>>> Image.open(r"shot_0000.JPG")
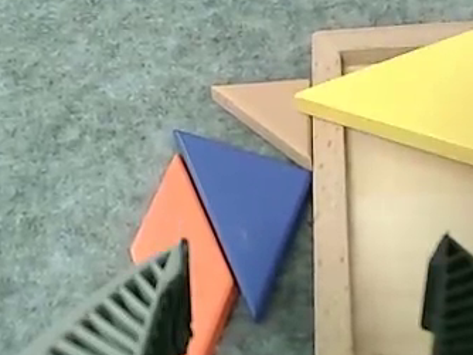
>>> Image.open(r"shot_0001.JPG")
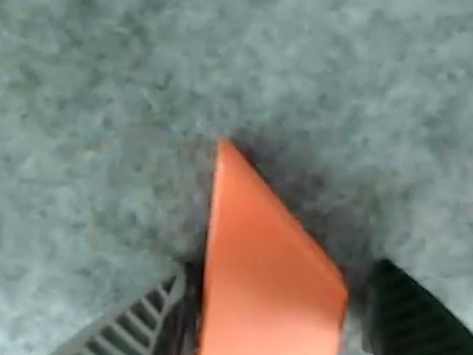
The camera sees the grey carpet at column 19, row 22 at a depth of 9.8 cm.
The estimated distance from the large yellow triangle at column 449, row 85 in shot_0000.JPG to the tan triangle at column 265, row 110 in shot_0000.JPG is 5.8 cm.
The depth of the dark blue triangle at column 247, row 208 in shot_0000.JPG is 19.4 cm.
